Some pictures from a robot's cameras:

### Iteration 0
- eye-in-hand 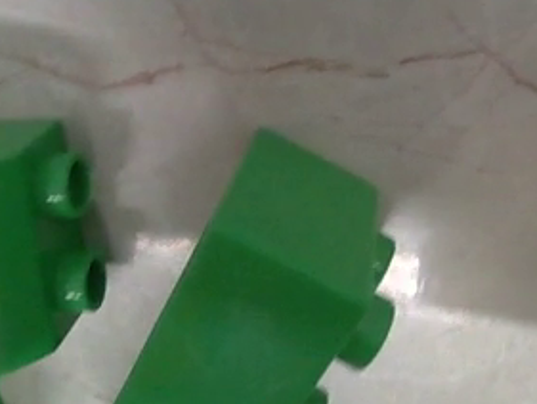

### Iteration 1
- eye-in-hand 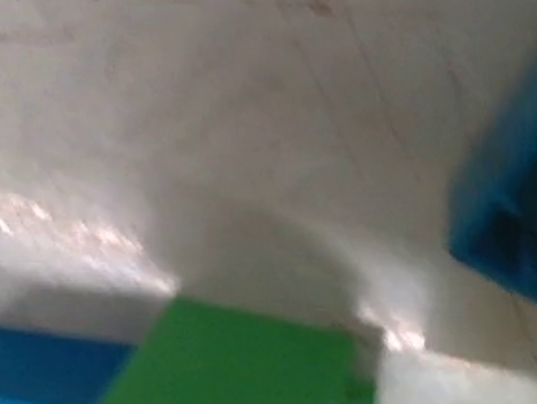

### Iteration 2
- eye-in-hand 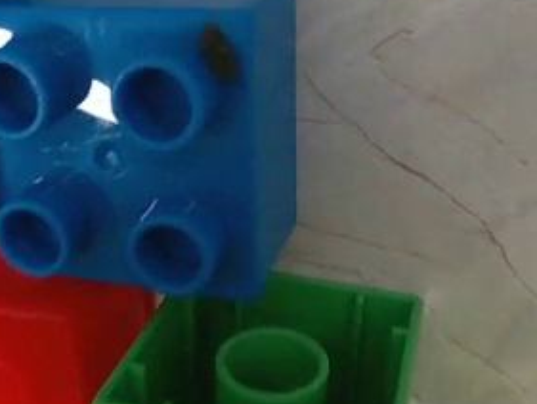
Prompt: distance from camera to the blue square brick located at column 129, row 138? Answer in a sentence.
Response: The blue square brick located at column 129, row 138 sits about 0.076 m away.

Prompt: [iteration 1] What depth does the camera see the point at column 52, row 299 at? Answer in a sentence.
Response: I'd say 0.122 m.

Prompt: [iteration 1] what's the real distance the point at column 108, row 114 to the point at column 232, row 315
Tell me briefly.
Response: Around 0.035 m, point to point.

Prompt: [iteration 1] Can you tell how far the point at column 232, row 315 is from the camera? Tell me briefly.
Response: Close to 0.114 m.

